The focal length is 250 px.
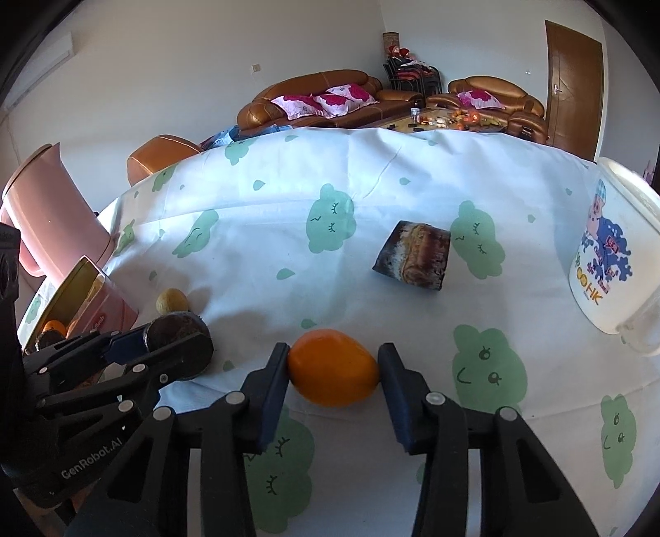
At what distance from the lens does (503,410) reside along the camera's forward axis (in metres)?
0.062

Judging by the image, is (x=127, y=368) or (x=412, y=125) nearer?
(x=127, y=368)

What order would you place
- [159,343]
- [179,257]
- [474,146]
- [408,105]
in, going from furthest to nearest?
[408,105] → [179,257] → [474,146] → [159,343]

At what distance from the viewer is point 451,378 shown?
4.35 inches

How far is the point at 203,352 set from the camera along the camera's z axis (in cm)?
12.7

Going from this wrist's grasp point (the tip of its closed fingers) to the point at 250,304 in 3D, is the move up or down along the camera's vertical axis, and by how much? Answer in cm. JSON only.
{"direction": "up", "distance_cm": 2.3}

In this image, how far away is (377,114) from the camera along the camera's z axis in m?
2.088

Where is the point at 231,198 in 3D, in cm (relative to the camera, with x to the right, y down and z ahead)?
(-10.8, -9.1, 24.1)

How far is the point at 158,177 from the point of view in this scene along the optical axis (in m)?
0.276

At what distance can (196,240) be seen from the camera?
0.771 ft

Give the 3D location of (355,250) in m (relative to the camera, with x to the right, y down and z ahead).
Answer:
(0.016, -0.025, 0.184)

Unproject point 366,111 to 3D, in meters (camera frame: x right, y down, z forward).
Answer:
(0.332, -1.705, 2.056)

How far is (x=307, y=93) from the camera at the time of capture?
2.083 metres

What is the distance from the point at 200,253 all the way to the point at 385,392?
208 millimetres

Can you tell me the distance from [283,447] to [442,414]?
0.260 feet

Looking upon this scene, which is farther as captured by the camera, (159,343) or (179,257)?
(179,257)

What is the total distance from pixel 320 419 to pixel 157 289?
193 millimetres

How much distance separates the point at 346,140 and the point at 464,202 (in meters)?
0.119

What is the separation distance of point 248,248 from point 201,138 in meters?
2.491

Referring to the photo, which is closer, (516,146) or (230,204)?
(516,146)

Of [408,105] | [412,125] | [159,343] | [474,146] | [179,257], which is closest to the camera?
[159,343]

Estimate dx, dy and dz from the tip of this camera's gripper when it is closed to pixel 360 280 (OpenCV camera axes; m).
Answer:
(0.017, -0.039, 0.035)

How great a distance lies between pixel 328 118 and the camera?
1.913 meters

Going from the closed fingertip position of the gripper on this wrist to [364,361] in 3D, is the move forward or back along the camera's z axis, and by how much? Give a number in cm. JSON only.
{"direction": "back", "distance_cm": 2.7}

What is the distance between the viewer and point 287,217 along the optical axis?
0.221 metres

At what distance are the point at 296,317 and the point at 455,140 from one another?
20.2 cm

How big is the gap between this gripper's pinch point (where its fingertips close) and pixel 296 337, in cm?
2.7
